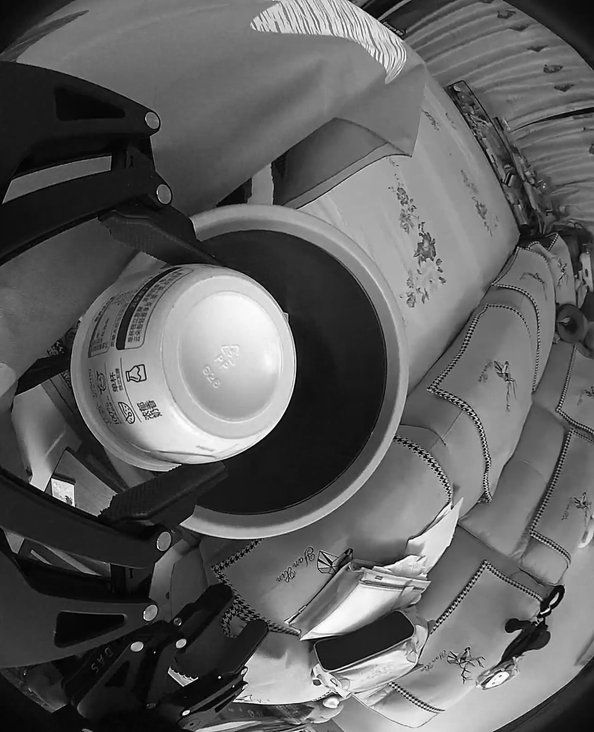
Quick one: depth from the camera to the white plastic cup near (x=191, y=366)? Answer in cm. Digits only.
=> 7.8
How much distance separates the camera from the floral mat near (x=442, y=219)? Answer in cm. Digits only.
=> 94.4
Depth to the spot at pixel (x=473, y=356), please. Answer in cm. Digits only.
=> 79.4
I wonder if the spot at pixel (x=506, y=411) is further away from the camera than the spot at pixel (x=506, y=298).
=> Nope
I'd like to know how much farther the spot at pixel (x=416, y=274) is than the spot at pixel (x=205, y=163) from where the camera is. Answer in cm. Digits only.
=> 75.3
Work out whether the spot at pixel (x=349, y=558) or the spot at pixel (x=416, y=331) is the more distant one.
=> spot at pixel (x=416, y=331)
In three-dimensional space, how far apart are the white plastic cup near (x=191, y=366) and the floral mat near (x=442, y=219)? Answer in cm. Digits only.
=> 124.1
